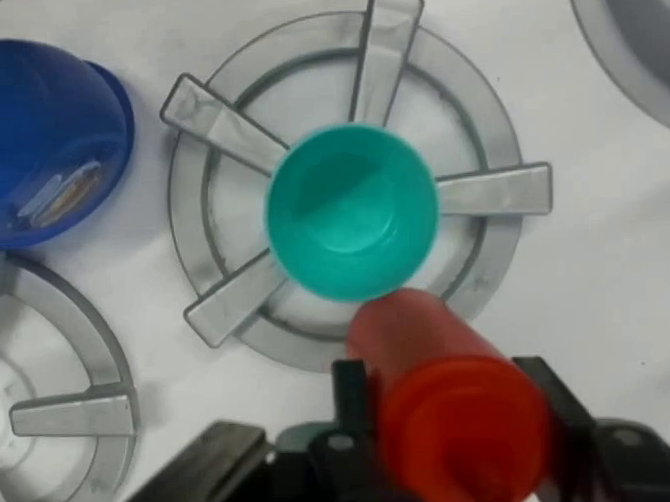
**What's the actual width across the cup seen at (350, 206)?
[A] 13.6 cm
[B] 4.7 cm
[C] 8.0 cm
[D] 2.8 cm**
[B]

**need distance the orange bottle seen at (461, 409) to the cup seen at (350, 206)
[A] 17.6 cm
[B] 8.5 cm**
[B]

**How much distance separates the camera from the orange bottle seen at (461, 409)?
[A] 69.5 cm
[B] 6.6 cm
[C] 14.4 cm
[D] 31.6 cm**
[C]

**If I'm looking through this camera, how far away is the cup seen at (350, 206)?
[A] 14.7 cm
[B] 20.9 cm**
[B]

